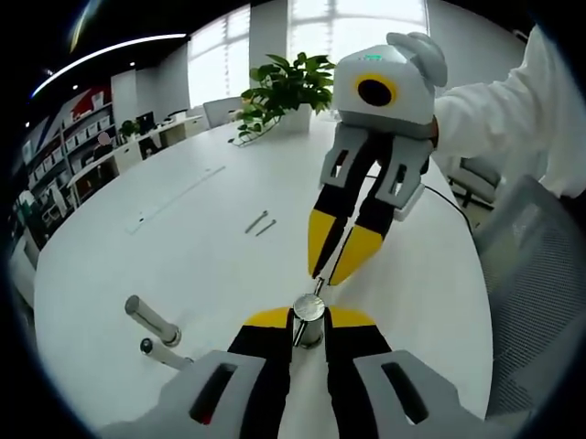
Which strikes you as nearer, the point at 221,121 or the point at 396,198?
the point at 396,198

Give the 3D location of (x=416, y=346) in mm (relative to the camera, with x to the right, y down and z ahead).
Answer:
(104, 116, 133)

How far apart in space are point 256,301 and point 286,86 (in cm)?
73.1

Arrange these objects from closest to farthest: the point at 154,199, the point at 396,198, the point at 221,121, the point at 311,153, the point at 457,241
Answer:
the point at 396,198 < the point at 457,241 < the point at 154,199 < the point at 311,153 < the point at 221,121

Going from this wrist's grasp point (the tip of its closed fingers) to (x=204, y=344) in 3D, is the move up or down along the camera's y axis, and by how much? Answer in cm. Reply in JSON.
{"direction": "down", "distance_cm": 5.4}

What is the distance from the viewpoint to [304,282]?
0.200 m

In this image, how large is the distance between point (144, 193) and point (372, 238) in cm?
53.6

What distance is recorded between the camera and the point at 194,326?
0.149 m

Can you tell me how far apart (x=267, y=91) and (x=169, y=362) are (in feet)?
2.607

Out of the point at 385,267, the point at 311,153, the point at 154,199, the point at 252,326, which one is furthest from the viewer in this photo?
the point at 311,153

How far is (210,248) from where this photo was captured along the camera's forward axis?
0.235m

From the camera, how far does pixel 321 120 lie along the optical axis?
1037 mm

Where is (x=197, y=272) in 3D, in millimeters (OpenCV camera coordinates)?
(-131, 59, 203)

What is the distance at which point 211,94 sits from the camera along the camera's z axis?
2.614 meters

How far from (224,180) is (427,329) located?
43.8 centimetres

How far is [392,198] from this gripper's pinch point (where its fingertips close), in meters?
0.093

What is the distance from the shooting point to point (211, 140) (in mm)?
740

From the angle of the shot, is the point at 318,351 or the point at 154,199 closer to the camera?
the point at 318,351

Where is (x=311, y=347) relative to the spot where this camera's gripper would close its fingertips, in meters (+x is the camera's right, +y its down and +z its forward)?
(0.002, 0.049, 0.028)

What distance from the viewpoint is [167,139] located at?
250.5cm

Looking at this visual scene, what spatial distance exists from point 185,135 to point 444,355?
3.259 m

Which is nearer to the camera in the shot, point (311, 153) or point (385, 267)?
point (385, 267)

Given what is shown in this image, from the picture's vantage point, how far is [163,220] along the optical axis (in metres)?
0.281

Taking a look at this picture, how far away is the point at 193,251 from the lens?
0.230m

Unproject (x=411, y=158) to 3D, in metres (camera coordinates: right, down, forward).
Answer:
(0.077, -0.047, 0.120)

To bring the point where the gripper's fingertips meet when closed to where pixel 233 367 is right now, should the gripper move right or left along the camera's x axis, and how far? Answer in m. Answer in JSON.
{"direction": "left", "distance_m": 0.028}

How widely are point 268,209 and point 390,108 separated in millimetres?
238
